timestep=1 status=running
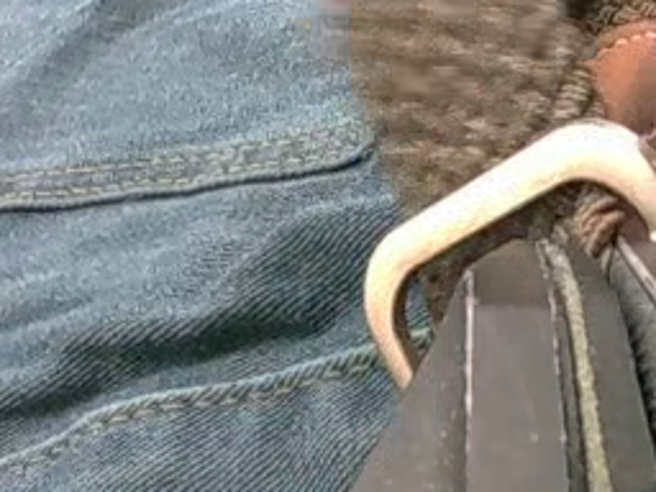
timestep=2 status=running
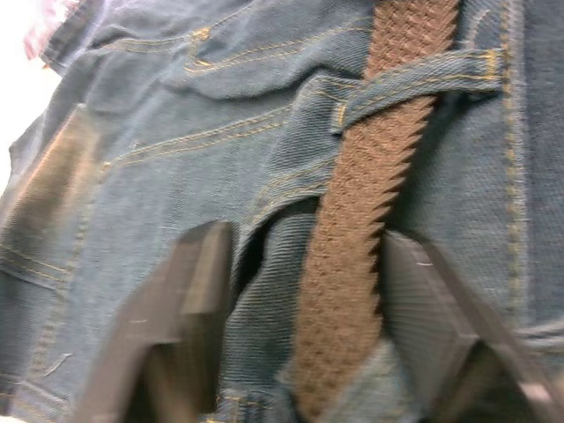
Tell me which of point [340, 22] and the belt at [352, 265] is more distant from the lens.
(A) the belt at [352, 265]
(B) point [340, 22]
B
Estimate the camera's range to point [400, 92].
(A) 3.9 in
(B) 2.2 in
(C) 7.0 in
A
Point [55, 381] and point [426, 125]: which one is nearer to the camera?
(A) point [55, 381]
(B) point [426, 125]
B
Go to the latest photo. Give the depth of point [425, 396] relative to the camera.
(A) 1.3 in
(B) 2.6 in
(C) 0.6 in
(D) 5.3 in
B
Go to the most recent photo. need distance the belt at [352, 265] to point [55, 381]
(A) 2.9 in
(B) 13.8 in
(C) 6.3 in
C
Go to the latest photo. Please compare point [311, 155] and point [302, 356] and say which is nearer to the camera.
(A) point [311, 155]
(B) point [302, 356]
B
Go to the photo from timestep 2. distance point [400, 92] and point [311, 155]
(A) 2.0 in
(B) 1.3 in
B
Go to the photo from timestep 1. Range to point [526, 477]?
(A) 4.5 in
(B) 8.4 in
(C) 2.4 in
C
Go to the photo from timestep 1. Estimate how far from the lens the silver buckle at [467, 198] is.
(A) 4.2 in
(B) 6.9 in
A
